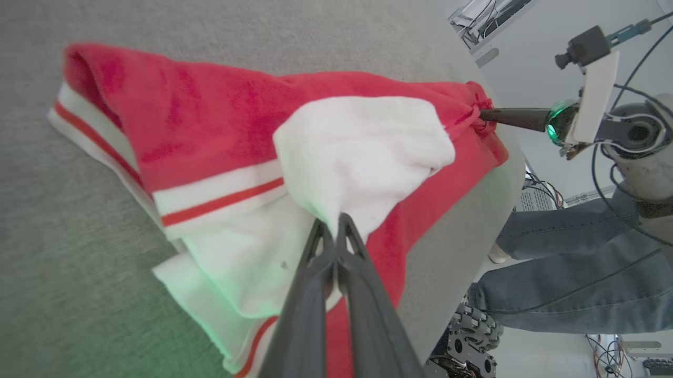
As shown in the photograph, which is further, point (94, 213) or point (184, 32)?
point (184, 32)

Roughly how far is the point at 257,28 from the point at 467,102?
28.0cm

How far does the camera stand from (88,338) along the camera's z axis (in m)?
0.09

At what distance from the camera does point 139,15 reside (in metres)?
0.15

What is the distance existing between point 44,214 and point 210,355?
8.9 cm

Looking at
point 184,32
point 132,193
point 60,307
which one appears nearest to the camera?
point 60,307

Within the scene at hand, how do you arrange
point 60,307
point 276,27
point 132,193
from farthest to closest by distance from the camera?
point 276,27 > point 132,193 > point 60,307

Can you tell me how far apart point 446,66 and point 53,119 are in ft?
1.31

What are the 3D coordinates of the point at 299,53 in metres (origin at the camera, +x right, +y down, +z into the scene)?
(-0.028, -0.099, 0.206)

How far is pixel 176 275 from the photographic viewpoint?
0.356ft

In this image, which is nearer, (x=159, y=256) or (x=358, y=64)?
(x=159, y=256)

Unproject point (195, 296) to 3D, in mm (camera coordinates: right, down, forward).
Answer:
(-60, 52, 109)

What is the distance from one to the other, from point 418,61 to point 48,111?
13.12 inches

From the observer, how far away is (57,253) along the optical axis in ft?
0.31

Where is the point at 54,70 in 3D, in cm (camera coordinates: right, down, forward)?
(-13.3, -5.1, 11.6)

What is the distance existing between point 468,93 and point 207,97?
0.34 m

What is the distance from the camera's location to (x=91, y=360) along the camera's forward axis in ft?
0.30

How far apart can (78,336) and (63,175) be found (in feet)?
0.21

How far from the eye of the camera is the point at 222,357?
0.11m

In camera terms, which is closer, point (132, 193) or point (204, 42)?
point (132, 193)

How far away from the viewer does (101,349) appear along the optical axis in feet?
0.30

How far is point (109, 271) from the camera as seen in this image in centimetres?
10.2

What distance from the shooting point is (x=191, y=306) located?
0.352 ft
